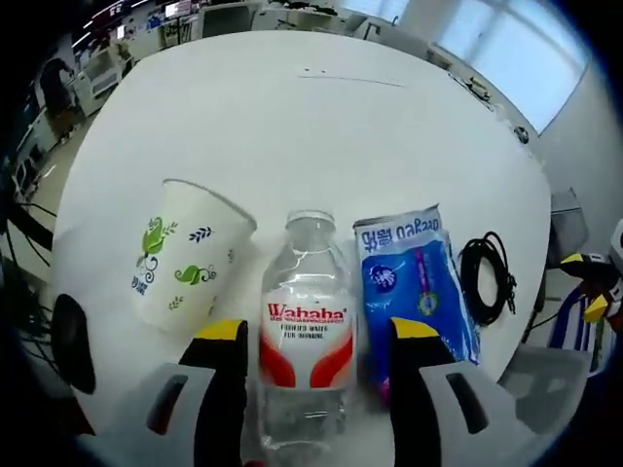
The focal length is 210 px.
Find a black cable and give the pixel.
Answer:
[487,277]

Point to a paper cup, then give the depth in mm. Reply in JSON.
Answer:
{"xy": [185, 254], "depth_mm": 86}

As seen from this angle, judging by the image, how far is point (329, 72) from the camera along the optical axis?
32.7 centimetres

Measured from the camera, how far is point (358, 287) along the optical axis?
0.153m

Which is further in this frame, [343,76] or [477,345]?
[343,76]

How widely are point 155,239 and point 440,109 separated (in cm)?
58.6

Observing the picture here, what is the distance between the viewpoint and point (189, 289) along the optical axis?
0.281ft

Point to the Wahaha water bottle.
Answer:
(308,331)

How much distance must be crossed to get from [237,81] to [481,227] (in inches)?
17.44

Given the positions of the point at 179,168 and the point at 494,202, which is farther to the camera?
the point at 494,202

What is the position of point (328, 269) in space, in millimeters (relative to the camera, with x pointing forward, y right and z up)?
(102, 5, -19)

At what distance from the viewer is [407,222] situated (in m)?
0.161

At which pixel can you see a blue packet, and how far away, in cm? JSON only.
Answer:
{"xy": [417, 284], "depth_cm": 13.3}

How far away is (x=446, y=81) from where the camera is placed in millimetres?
670

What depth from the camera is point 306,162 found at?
19.9cm

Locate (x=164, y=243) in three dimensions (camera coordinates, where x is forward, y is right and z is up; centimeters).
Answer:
(8.2, -7.7, -0.6)

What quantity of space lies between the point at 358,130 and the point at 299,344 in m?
0.252

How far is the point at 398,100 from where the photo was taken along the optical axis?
330 millimetres

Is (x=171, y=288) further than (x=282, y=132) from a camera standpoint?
No

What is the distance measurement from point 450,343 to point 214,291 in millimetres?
161

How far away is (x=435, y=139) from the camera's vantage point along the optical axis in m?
0.291
